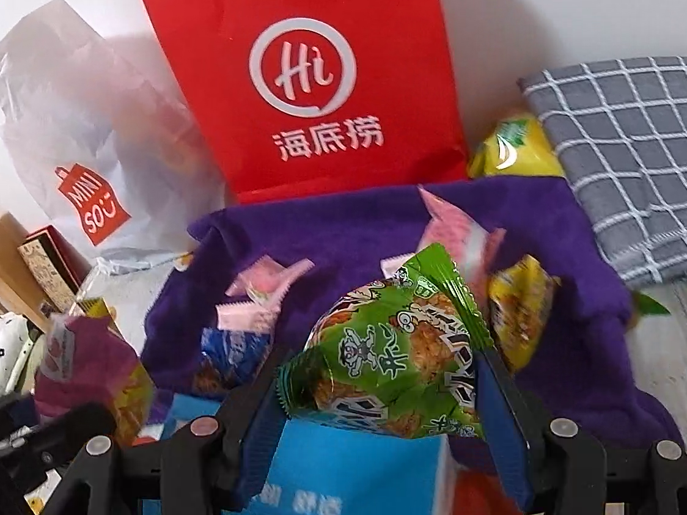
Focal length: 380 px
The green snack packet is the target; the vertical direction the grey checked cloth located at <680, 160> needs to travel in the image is down.
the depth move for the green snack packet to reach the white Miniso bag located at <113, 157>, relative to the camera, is farther
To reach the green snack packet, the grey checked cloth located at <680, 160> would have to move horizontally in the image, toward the left.
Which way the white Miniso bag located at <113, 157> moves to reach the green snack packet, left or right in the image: right.
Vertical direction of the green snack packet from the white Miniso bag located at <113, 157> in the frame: down
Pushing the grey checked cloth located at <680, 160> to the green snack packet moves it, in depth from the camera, closer
